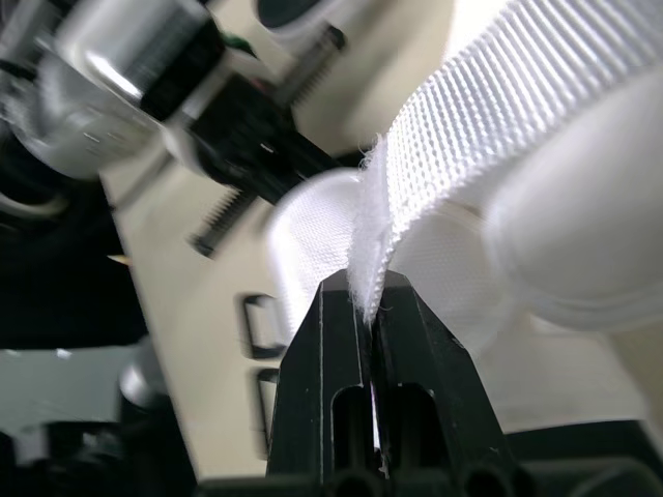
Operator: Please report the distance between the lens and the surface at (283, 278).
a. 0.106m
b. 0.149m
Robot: b
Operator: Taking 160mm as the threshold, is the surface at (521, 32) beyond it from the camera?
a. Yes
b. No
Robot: b
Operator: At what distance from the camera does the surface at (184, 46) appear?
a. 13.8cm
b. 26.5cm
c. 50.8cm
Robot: a
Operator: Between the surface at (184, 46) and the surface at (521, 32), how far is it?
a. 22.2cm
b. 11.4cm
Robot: b
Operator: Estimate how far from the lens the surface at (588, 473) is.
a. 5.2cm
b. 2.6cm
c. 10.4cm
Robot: a
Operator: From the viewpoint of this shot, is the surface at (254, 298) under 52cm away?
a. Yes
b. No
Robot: a
